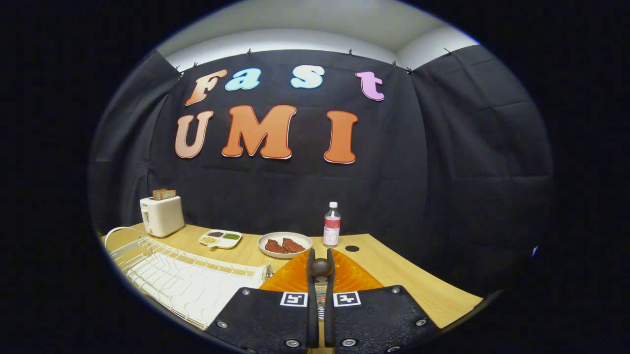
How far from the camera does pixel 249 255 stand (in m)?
0.419

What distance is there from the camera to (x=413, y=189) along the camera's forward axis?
0.730 m

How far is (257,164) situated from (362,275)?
2.284 feet

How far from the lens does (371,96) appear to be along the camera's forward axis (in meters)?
0.751

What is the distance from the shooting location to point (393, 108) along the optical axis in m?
0.761

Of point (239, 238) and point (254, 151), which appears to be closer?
point (239, 238)

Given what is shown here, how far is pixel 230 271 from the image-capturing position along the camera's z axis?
11.65 inches

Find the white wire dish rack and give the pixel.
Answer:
(182,278)

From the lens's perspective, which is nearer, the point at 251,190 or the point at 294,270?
the point at 294,270

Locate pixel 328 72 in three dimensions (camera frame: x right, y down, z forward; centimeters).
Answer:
(5.0, -74.1, 72.4)

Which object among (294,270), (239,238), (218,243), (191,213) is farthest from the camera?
(191,213)

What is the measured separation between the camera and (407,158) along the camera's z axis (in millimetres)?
739

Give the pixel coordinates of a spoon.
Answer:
(320, 268)

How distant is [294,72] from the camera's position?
702mm

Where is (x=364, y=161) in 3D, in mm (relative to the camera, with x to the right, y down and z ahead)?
(214, -123, 747)

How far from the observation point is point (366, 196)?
2.456 ft

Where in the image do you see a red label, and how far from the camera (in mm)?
(331, 224), 534 mm

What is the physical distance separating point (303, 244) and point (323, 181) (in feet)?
1.077

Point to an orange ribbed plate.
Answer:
(354,278)

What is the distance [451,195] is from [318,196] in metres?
0.662

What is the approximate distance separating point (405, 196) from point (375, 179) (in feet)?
0.629
